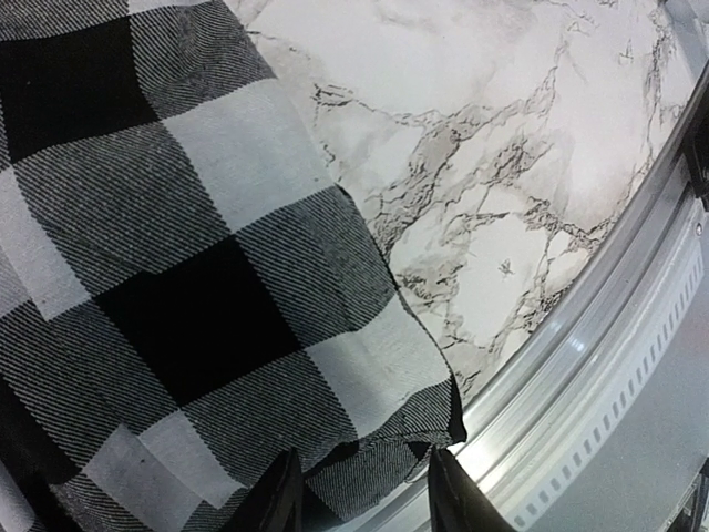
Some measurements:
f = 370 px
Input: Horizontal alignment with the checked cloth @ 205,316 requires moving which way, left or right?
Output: left
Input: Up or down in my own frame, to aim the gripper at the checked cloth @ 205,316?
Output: up
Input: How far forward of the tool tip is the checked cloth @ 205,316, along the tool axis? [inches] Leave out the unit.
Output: 0.4
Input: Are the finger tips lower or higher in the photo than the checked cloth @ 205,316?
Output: lower
